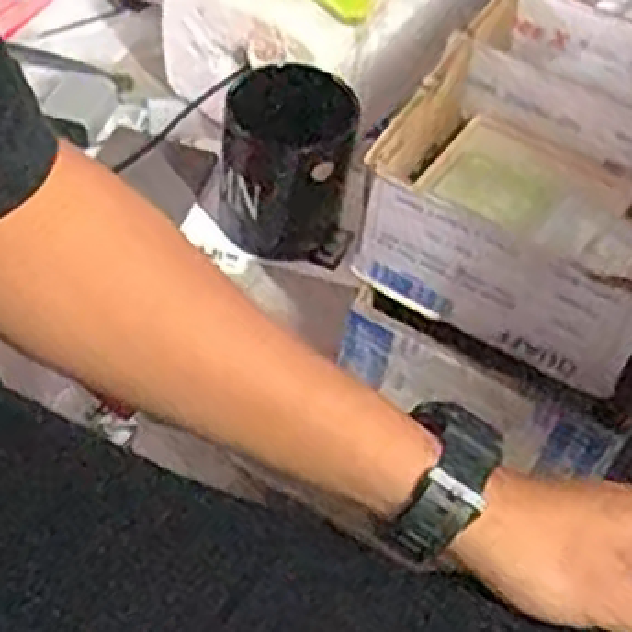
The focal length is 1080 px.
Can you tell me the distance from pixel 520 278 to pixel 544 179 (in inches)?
4.25

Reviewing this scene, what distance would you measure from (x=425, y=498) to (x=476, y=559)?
0.105ft

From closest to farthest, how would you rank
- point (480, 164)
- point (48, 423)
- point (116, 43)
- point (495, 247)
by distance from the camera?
1. point (48, 423)
2. point (495, 247)
3. point (480, 164)
4. point (116, 43)

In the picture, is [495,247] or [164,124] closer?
[495,247]

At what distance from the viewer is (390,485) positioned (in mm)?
427

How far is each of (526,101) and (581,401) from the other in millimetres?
176

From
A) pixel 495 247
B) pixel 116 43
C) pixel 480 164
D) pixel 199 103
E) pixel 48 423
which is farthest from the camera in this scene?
pixel 116 43

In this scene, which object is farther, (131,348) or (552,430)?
(552,430)

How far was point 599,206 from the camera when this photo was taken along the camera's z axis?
60.1 cm

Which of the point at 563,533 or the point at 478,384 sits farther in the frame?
the point at 478,384

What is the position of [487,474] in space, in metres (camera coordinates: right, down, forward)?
(0.068, 0.063, 0.435)

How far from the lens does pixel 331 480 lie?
43.0 centimetres

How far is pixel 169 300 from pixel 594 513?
187mm

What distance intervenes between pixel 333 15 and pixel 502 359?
25.4 cm

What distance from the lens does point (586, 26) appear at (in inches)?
25.04

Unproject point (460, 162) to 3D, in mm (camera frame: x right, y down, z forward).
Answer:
(81, -87, 620)

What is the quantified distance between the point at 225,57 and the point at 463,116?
18.5 cm

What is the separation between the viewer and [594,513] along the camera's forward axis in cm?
43.5

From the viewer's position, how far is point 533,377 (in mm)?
562

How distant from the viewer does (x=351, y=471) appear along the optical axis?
0.427 meters

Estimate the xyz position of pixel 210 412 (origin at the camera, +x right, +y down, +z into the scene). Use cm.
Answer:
(-4.1, 3.7, 41.5)

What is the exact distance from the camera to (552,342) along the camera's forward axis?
0.541m

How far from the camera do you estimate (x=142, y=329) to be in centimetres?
40.5
